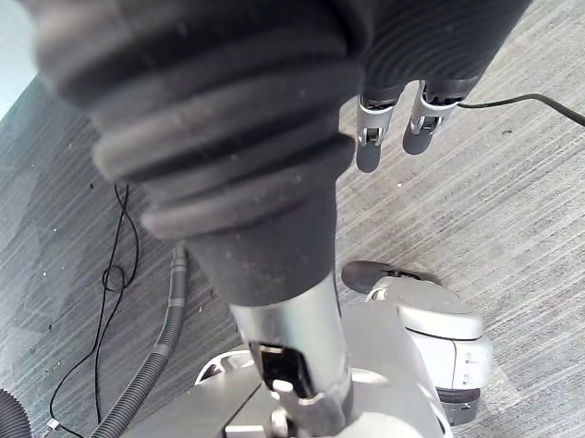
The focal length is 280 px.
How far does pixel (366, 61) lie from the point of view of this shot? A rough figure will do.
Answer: About 8 cm.
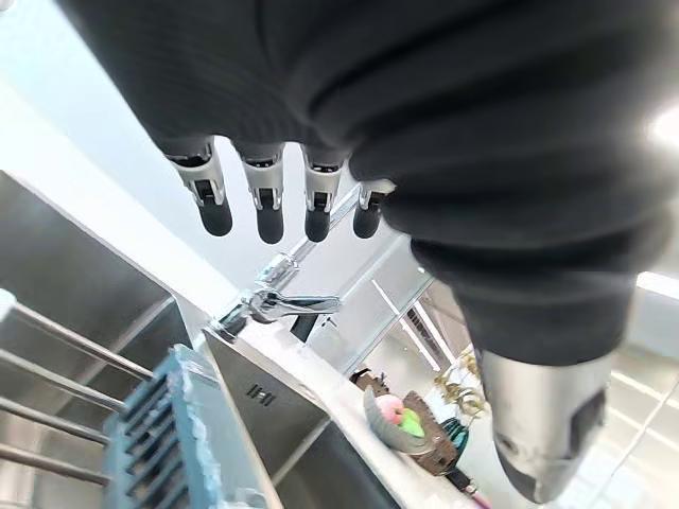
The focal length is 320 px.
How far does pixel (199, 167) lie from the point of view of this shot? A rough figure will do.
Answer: About 14 cm.
